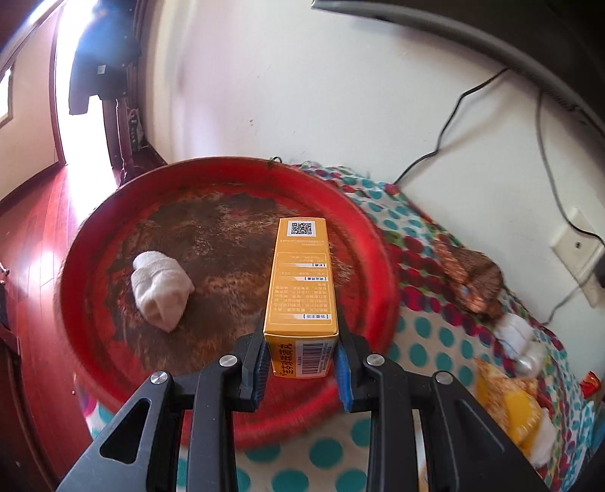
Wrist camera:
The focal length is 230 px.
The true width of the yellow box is 2.9 cm.
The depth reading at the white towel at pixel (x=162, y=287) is 14.2 cm.
